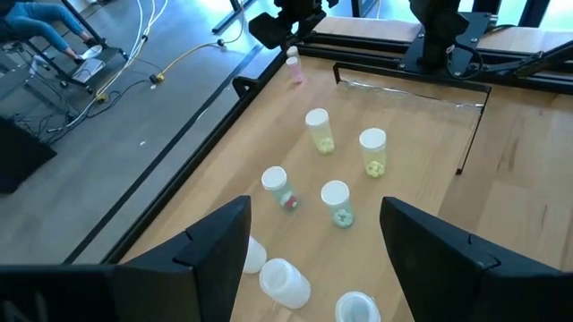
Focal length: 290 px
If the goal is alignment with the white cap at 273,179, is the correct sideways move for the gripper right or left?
left
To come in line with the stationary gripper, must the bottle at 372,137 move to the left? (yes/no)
yes
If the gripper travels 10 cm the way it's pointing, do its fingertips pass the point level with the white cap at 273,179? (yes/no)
no
